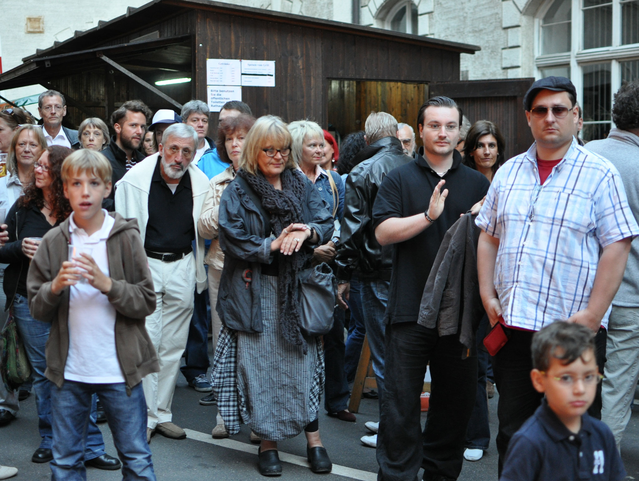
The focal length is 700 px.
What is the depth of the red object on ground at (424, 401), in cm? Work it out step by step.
Edge pixels: (425, 392), (423, 411)
Real span ≈ 14.6 cm
Apparent span = √((425 - 423)² + (411 - 392)²) = 19 px
Depth = focal length × real span / apparent span = 700 × 14.6 / 19 = 537.9 cm
